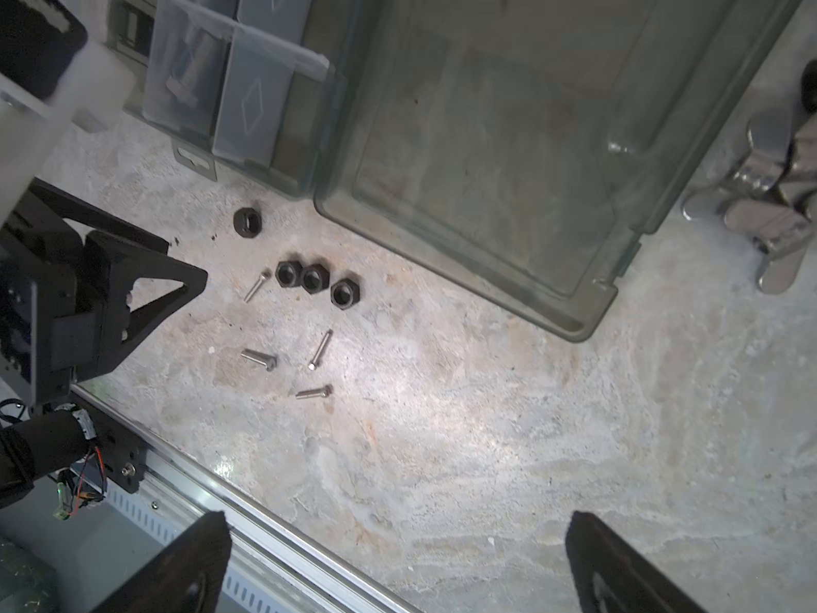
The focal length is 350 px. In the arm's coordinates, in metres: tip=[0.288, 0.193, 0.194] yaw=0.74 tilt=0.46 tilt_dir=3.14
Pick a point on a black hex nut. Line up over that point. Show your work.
Black hex nut: at (345, 291)
Where the gripper would land: (474, 363)
Offset right in the image ≈ -0.106 m
Offset up in the image ≈ 0.049 m
Image right, in the arm's axes = (cos(yaw), sin(yaw)) = (cos(0.74), sin(0.74)) = (0.738, 0.674)
Image up, in the arm's axes = (-sin(yaw), cos(yaw)) = (-0.674, 0.738)
Move = offset right · image right + offset up · image up = -0.106 · (0.738, 0.674) + 0.049 · (-0.674, 0.738) = (-0.111, -0.035) m
Target = tip + move = (0.288, 0.193) + (-0.111, -0.035) = (0.177, 0.158) m
Length of the move = √((-0.111)² + (-0.035)²) = 0.116 m
Lined up before moving (within 0.02 m)? 0.116 ≥ 0.02, so no
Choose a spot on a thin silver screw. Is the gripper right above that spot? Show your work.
Thin silver screw: at (255, 356)
Where the gripper would land: (474, 363)
Offset right in the image ≈ -0.201 m
Offset up in the image ≈ -0.008 m, after correcting for the viewing angle (in raw pixels, the point is above the landing spot)
Image right, in the arm's axes = (cos(yaw), sin(yaw)) = (cos(0.74), sin(0.74)) = (0.738, 0.674)
Image up, in the arm's axes = (-sin(yaw), cos(yaw)) = (-0.674, 0.738)
Move = offset right · image right + offset up · image up = -0.201 · (0.738, 0.674) + (-0.008) · (-0.674, 0.738) = (-0.143, -0.141) m
Target = tip + move = (0.288, 0.193) + (-0.143, -0.141) = (0.145, 0.052) m
Length of the move = √((-0.143)² + (-0.141)²) = 0.201 m
Lined up (within 0.02 m)? 0.201 ≥ 0.02, so no
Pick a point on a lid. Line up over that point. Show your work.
Lid: at (538, 117)
Where the gripper would land: (474, 363)
Offset right in the image ≈ 0.036 m
Offset up in the image ≈ 0.153 m
Image right, in the arm's axes = (cos(yaw), sin(yaw)) = (cos(0.74), sin(0.74)) = (0.738, 0.674)
Image up, in the arm's axes = (-sin(yaw), cos(yaw)) = (-0.674, 0.738)
Move = offset right · image right + offset up · image up = 0.036 · (0.738, 0.674) + 0.153 · (-0.674, 0.738) = (-0.077, 0.137) m
Target = tip + move = (0.288, 0.193) + (-0.077, 0.137) = (0.211, 0.330) m
Length of the move = √((-0.077)² + 0.137²) = 0.157 m
Lined up before moving (within 0.02 m)? 0.157 ≥ 0.02, so no
